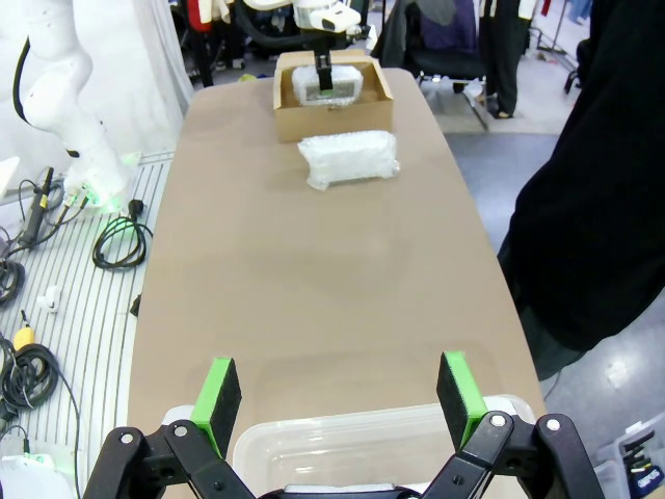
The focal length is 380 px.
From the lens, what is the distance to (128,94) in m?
1.680

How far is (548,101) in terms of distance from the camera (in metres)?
2.518

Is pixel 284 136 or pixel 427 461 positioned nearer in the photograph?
pixel 427 461

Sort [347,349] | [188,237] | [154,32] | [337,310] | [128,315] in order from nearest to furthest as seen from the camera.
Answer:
[347,349] < [337,310] < [188,237] < [128,315] < [154,32]

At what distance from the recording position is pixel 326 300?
0.565 m

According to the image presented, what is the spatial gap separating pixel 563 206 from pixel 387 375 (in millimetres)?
399

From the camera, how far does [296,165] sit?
73.6 centimetres

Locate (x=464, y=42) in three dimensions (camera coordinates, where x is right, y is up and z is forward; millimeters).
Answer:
(865, 1414, 2106)

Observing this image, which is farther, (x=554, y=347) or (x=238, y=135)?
(x=238, y=135)

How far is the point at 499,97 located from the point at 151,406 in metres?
2.630

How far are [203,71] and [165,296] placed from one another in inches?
78.22

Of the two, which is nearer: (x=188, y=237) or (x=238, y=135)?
(x=188, y=237)

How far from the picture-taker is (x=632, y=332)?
1.432 meters

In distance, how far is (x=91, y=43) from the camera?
1.376 metres

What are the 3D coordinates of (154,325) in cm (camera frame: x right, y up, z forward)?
(-28.1, -10.7, 54.7)

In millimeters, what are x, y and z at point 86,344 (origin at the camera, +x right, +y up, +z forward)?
(-516, -181, 664)

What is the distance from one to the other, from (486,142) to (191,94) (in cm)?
192.7

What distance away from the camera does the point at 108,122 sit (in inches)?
70.39

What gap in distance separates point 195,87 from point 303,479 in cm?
269.1

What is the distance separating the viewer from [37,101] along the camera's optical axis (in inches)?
23.08

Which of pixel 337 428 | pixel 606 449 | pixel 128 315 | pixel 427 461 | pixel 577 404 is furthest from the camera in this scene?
pixel 577 404

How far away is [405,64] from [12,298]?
2350 millimetres

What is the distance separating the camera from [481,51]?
207.2 cm
